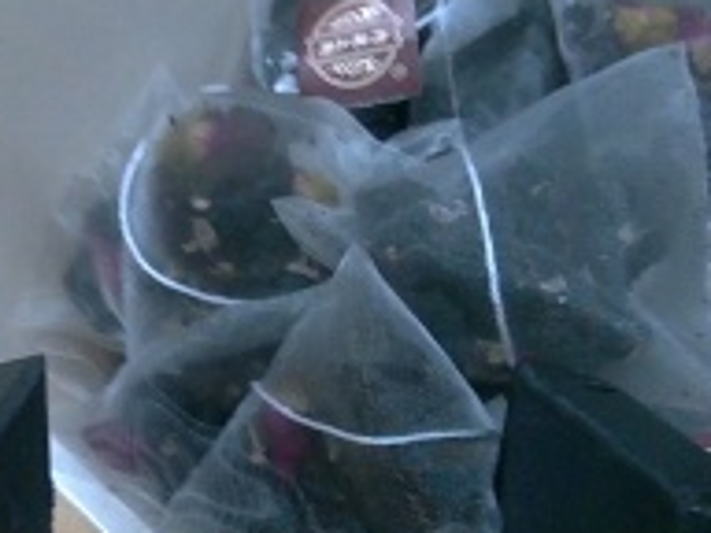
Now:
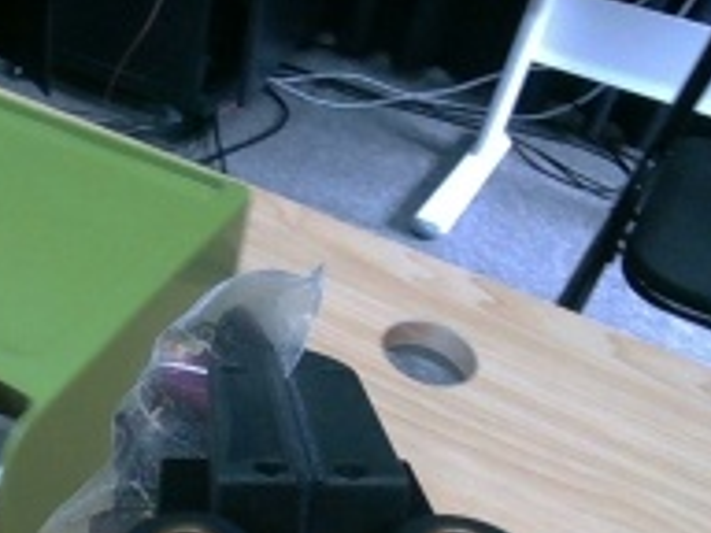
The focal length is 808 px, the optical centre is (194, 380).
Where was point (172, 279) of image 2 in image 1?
out of view
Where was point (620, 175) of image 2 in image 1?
out of view
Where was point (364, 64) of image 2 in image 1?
out of view
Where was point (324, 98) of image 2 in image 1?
out of view
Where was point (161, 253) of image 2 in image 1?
out of view
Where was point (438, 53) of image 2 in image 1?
out of view
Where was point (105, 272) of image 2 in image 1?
out of view
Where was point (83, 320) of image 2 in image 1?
out of view
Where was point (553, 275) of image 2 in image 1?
out of view
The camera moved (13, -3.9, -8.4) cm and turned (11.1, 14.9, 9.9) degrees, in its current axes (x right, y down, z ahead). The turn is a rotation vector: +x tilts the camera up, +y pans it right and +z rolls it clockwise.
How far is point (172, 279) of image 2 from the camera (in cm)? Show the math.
In image 1: out of view, so can't triangulate
Depth: about 23.5 cm
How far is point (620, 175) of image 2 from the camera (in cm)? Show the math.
In image 1: out of view, so can't triangulate
Depth: about 180.4 cm
